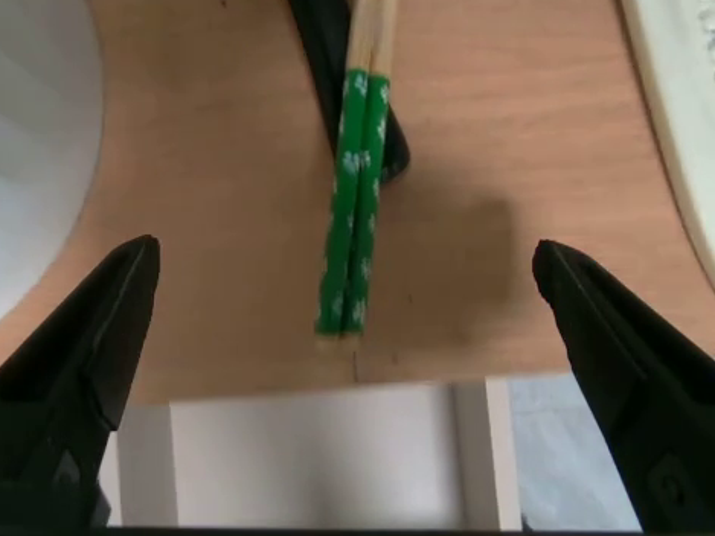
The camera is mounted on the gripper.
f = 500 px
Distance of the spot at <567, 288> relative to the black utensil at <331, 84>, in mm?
93
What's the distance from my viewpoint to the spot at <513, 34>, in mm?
172
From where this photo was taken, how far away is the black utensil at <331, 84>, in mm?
157
